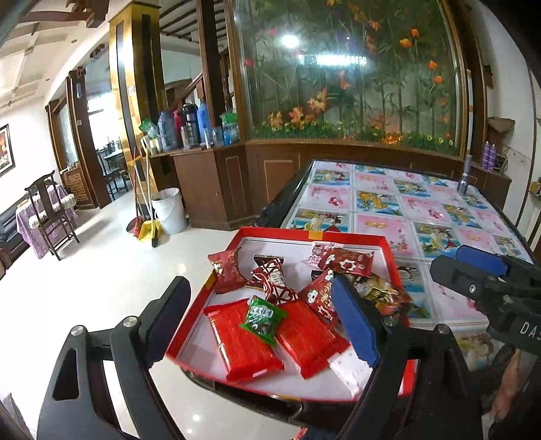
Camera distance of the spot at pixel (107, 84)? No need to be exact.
3.00 m.
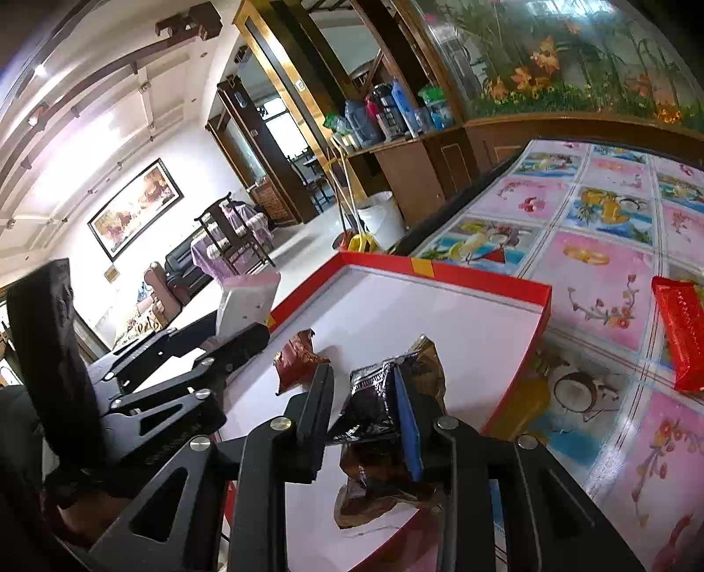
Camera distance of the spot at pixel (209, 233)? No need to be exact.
2.40 m.
